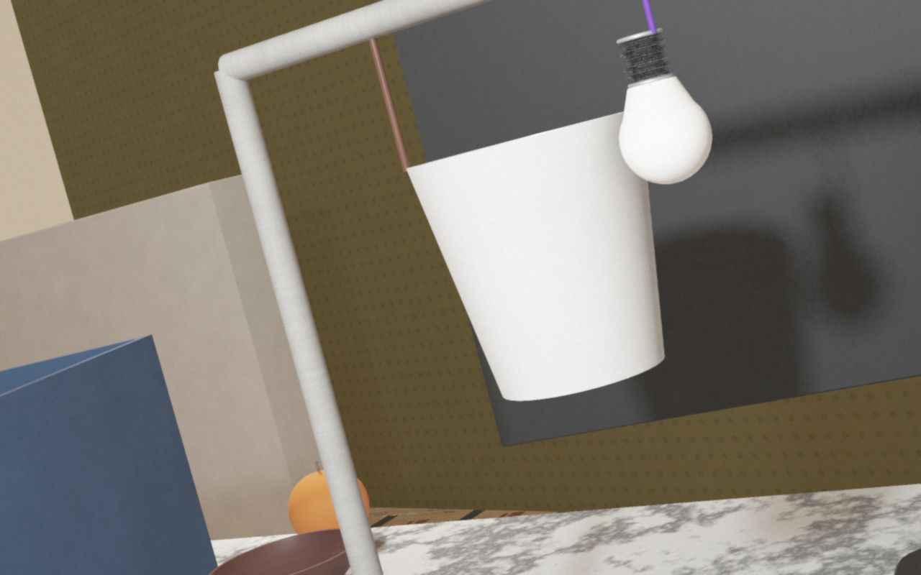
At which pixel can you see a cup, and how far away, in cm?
(550, 257), 51.3 cm

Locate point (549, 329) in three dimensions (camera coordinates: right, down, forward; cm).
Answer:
(3.2, 1.5, 52.0)

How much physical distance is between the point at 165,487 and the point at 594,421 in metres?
0.469

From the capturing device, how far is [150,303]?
307.4cm

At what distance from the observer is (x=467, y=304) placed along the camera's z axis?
0.543 meters

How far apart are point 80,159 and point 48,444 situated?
192.10 inches

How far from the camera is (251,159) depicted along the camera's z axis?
58.1 centimetres

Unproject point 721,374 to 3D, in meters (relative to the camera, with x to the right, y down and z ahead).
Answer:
(0.141, 0.047, 0.787)

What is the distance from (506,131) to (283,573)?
0.510 metres

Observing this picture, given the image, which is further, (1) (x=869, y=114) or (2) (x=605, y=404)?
(2) (x=605, y=404)

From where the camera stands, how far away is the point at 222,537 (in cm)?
311.1

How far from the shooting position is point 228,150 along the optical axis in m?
4.958

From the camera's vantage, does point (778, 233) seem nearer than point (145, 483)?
Yes

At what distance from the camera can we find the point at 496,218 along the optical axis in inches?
20.19

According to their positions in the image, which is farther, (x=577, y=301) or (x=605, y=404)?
(x=605, y=404)

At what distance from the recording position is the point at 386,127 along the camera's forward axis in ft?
14.204

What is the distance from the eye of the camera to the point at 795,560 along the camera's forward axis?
35.97 inches

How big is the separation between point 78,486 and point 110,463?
0.162 ft
